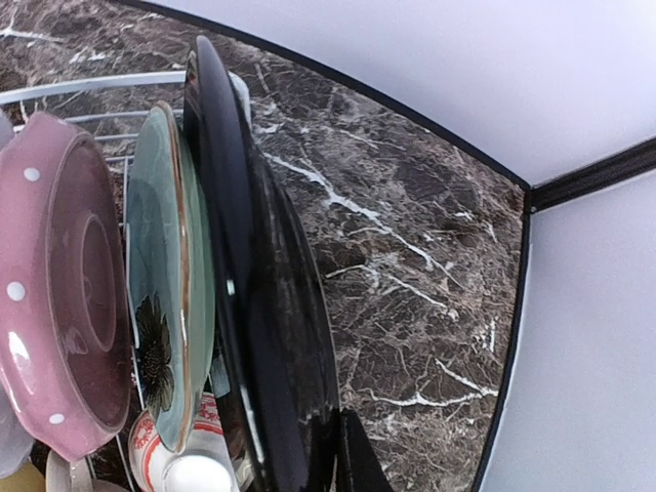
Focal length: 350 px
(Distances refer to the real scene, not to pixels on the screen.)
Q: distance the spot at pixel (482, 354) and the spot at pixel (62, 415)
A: 413 millimeters.
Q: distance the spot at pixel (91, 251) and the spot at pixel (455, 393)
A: 378 millimeters.
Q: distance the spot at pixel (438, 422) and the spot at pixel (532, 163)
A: 391 millimeters.
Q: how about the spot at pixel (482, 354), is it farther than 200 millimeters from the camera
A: Yes.
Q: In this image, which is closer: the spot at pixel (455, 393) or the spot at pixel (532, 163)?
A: The spot at pixel (455, 393).
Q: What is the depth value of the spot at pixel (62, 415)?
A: 101 millimeters.
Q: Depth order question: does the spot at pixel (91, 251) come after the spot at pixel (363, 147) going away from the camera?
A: No.
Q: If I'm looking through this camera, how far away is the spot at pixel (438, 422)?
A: 343 millimeters.
